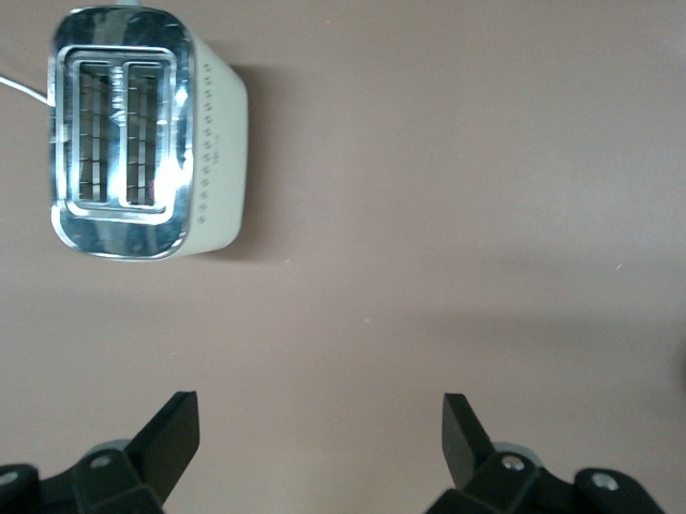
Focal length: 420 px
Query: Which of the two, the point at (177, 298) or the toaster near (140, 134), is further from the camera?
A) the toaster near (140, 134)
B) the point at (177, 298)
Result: B
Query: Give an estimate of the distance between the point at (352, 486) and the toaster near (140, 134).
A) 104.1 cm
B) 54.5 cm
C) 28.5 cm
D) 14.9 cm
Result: B
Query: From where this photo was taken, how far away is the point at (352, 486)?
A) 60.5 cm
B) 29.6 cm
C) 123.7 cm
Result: A
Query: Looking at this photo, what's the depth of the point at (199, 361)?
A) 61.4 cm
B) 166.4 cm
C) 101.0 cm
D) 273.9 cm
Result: A
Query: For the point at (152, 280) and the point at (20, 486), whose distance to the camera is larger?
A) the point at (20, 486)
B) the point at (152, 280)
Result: B
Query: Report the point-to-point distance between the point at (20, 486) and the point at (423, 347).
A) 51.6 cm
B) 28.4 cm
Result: A
